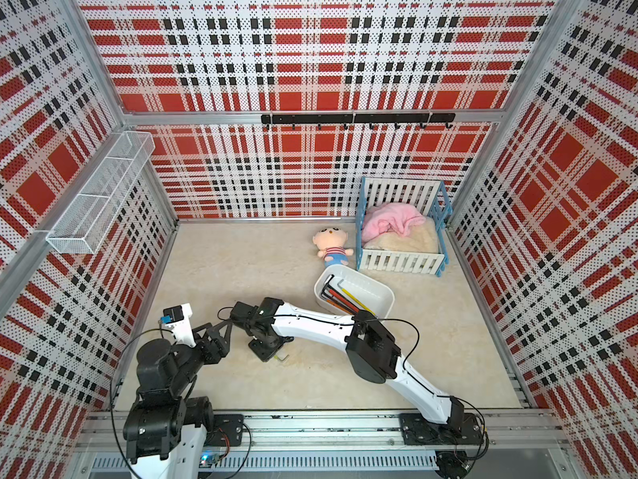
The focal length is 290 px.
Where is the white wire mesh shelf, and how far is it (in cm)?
(81, 229), 69.5 cm
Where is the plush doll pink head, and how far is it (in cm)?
(331, 242), 106.1 cm
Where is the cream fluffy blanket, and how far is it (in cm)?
(424, 238), 105.9 cm
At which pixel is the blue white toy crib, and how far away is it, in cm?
(401, 224), 101.5 cm
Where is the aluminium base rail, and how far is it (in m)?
(243, 446), 0.738 m
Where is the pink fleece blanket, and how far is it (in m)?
(380, 217), 1.008 m
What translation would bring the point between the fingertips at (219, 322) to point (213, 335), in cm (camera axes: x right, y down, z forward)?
1.1, 0.5, -9.0
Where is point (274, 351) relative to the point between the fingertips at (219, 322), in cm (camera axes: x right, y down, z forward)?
12.5, 10.0, 8.9
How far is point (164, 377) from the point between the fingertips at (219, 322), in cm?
20.7
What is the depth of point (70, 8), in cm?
69.5
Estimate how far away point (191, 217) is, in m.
1.28
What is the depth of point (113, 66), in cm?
81.7
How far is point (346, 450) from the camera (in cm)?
72.7
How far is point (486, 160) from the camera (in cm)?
101.4
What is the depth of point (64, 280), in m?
0.70
